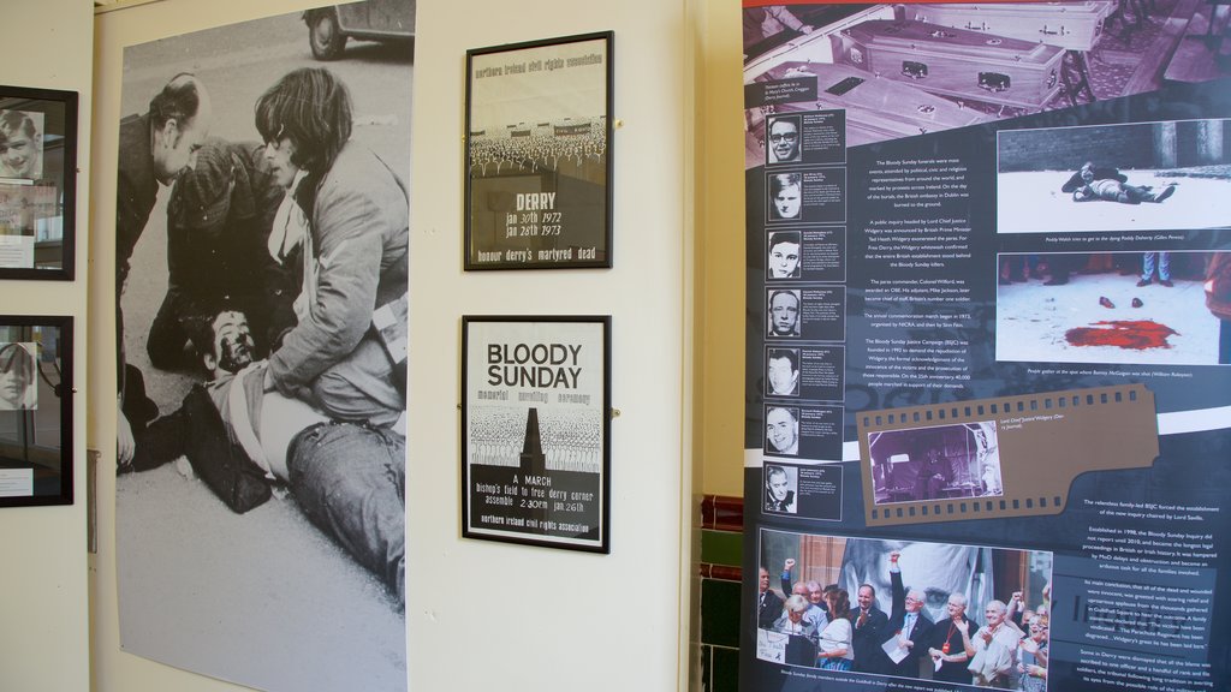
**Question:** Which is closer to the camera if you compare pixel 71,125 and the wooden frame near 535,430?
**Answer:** Between pixel 71,125 and the wooden frame near 535,430, the lens is nearest to the wooden frame near 535,430.

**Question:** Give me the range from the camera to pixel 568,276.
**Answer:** From the lens, pixel 568,276 is about 5.3 ft away.

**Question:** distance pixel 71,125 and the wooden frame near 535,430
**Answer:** The distance from pixel 71,125 to the wooden frame near 535,430 is 4.8 ft.

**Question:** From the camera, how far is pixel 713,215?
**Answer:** Relative to the camera, pixel 713,215 sits at a depth of 5.7 ft.

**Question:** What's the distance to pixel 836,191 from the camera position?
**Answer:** From the viewpoint of this photo, pixel 836,191 is 5.0 ft away.

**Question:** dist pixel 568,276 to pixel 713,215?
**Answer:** From pixel 568,276 to pixel 713,215 it is 1.2 ft.

